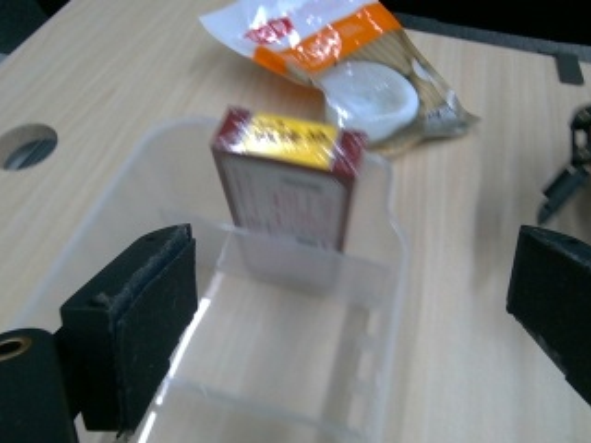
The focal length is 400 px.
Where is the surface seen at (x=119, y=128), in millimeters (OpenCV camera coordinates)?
(-145, -77, 338)

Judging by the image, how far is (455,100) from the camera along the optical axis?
33.6 cm

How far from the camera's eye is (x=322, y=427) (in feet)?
0.699

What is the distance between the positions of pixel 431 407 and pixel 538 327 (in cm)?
16.0

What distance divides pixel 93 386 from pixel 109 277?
0.018 meters

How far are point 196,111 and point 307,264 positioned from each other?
19.4 cm

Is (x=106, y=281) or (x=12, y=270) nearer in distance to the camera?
(x=106, y=281)

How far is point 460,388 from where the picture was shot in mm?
225

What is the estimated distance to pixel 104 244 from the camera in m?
0.190

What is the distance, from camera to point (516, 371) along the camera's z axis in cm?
22.9

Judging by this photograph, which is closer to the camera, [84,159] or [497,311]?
[497,311]

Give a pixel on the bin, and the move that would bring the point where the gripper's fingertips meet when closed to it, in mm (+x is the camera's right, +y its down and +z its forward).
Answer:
(111, 213), offset (-101, -11, 78)

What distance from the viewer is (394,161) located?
1.032 ft

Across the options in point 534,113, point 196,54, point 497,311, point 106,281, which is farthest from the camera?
point 196,54

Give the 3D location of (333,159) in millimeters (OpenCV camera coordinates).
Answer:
(15, -24, 154)

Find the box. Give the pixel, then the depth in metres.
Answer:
[287, 174], 0.161 metres

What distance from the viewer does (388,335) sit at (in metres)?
0.196

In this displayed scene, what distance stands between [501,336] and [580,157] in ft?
0.381

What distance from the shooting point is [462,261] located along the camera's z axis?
0.268 m
